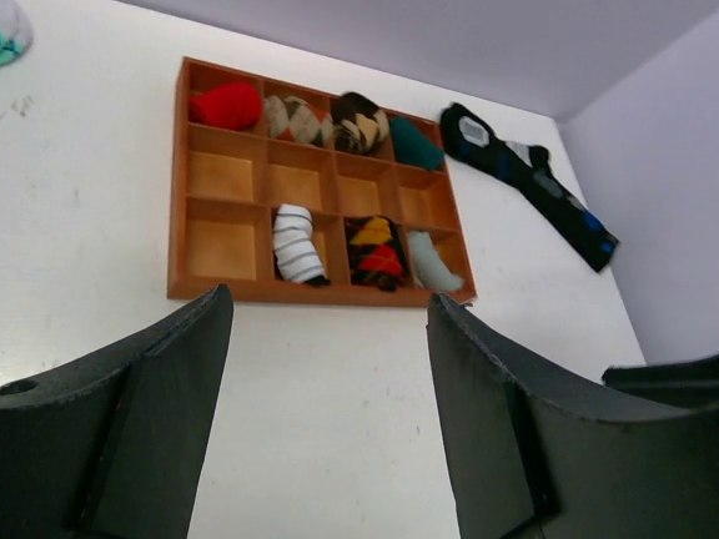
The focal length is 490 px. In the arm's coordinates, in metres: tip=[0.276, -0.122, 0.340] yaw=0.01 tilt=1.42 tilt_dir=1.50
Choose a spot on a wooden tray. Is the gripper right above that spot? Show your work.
Wooden tray: pixel (234, 177)
Spot straight below the gripper: (148, 434)
Error right in the image ≈ 0.033 m
Error up in the image ≈ 0.266 m
Image right, in the arm's axes = (cos(yaw), sin(yaw)) = (cos(0.01), sin(0.01)) = (1.000, 0.010)
Image up, in the arm's axes = (-sin(yaw), cos(yaw)) = (-0.010, 1.000)
Move = error right · image right + error up · image up = 0.033 · (1.000, 0.010) + 0.266 · (-0.010, 1.000) = (0.030, 0.266) m
Target = tip + move = (0.276, -0.122) + (0.030, 0.266) = (0.306, 0.144) m
Length of the move = √(0.030² + 0.266²) = 0.268 m
Lined up (within 0.02 m)? 0.268 ≥ 0.02, so no
